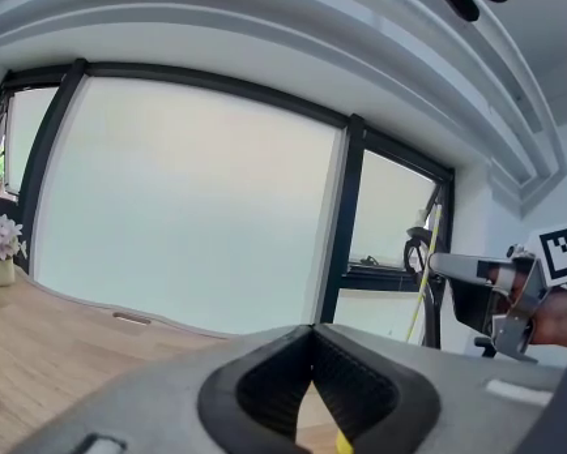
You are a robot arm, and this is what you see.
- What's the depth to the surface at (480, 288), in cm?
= 16.5
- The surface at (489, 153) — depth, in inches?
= 36.1
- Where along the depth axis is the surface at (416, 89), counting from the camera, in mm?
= 799
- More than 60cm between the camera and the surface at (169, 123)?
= Yes.
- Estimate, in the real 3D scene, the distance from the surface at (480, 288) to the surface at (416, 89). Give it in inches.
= 45.1
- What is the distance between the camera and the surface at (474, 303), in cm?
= 17.5
